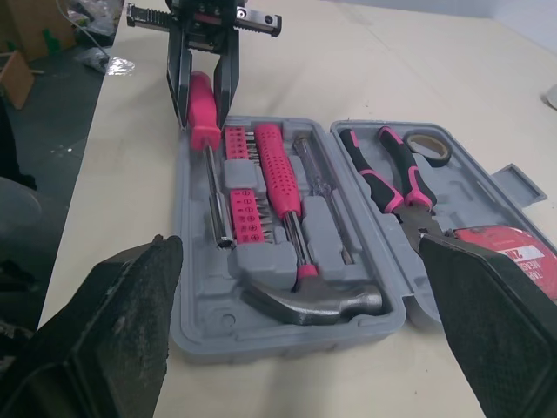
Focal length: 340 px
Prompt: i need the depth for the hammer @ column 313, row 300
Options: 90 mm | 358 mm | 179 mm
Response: 179 mm

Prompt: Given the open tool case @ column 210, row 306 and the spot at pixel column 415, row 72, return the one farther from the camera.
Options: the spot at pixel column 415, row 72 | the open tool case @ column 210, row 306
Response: the spot at pixel column 415, row 72

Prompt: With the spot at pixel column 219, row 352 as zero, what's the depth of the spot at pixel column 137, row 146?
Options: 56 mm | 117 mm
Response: 117 mm

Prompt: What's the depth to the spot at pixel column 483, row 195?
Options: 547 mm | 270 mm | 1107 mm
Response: 270 mm

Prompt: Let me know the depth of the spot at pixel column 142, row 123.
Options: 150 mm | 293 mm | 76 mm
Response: 293 mm

